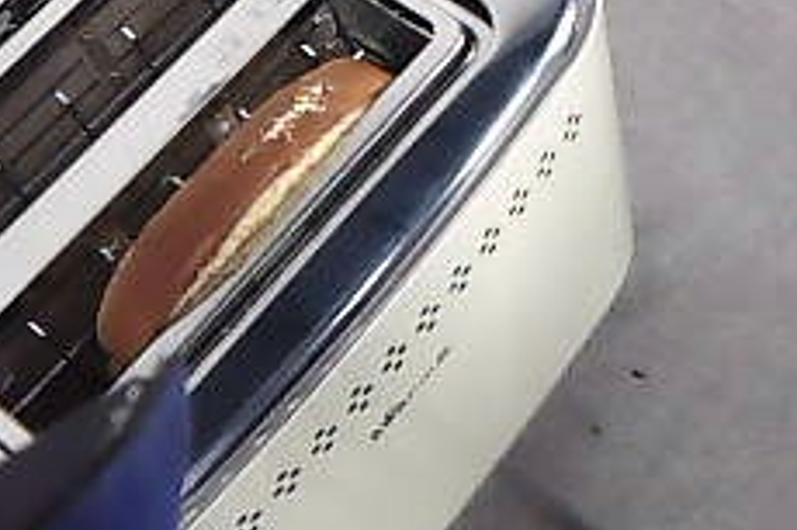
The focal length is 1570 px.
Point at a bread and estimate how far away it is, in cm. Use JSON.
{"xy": [216, 219], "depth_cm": 39.0}
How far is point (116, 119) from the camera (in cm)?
42.4
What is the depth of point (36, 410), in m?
0.370
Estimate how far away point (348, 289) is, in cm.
37.6
